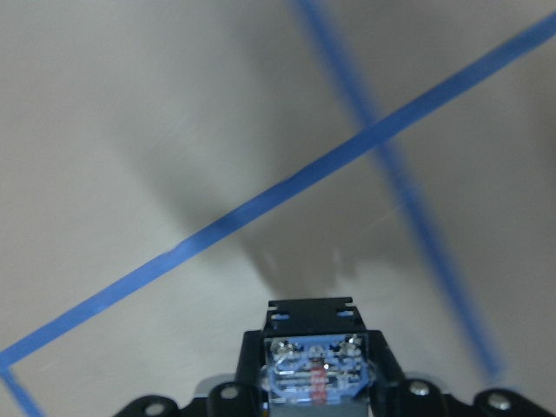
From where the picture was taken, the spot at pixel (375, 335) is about fifteen centimetres away.
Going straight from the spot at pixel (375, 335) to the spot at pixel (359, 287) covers seven centimetres.
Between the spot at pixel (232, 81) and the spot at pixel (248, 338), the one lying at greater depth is the spot at pixel (232, 81).
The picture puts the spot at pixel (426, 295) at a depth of twenty-two centimetres.
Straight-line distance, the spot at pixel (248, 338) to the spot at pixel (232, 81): twelve centimetres.
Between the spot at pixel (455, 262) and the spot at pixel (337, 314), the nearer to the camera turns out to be the spot at pixel (337, 314).
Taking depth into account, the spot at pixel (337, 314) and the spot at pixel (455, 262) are nine centimetres apart.
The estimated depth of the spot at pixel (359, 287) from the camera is twenty-two centimetres.
